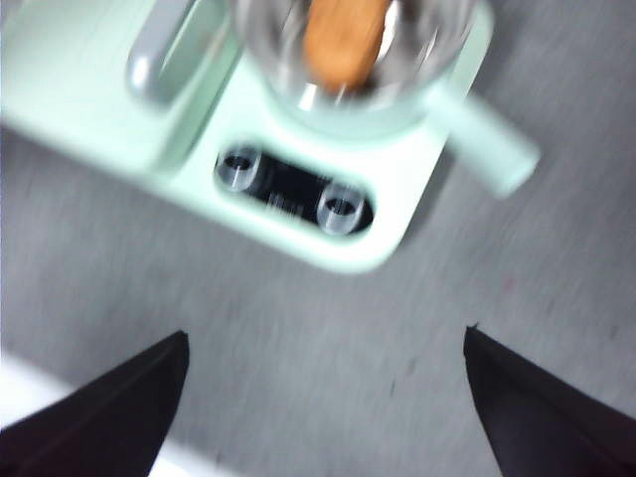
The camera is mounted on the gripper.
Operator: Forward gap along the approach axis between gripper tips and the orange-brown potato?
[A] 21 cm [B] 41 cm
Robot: A
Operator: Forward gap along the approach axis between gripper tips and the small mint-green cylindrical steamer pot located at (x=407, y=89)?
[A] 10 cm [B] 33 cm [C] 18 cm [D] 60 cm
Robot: C
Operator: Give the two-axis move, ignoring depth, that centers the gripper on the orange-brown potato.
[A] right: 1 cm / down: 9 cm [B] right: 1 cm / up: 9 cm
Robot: B
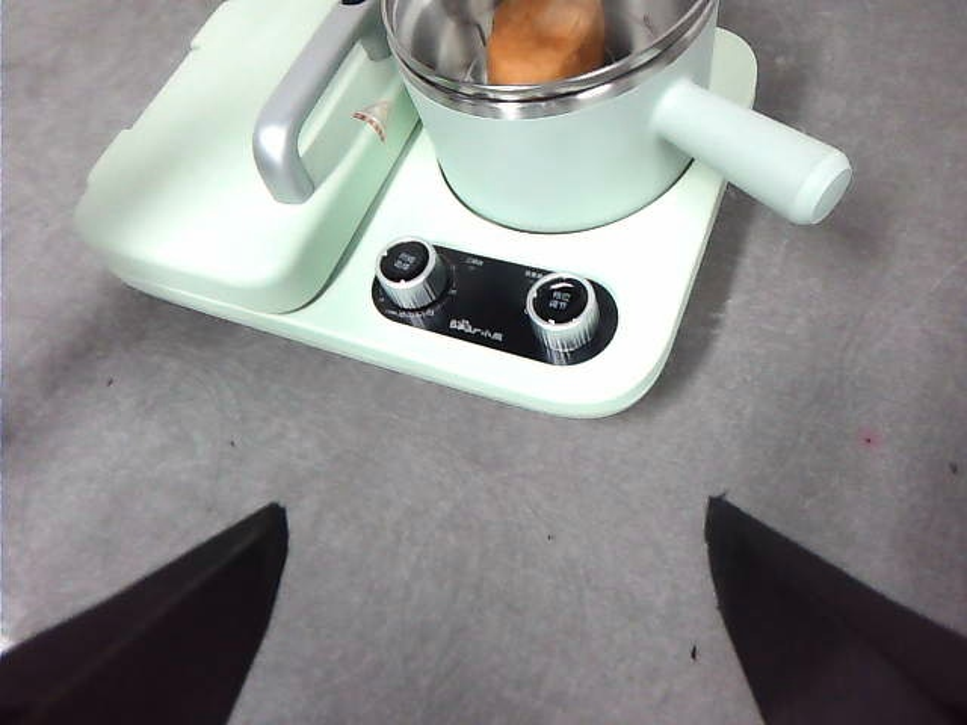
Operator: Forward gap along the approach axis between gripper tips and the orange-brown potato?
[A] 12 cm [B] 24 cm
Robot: B
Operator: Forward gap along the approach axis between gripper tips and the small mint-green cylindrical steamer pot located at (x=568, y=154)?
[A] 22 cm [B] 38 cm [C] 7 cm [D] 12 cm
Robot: A
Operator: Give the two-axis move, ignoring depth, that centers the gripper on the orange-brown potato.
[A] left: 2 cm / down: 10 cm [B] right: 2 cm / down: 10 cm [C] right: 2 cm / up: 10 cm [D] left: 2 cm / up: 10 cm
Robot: C
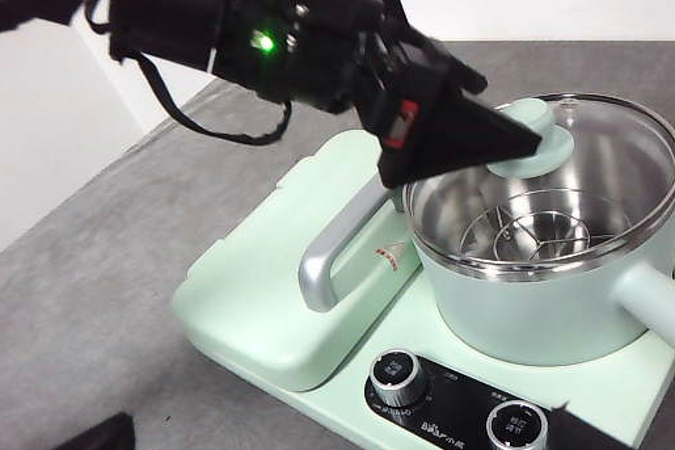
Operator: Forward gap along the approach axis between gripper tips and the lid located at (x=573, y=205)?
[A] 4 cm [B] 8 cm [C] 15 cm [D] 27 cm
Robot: D
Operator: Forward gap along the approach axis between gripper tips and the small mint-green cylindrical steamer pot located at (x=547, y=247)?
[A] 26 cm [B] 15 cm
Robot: A
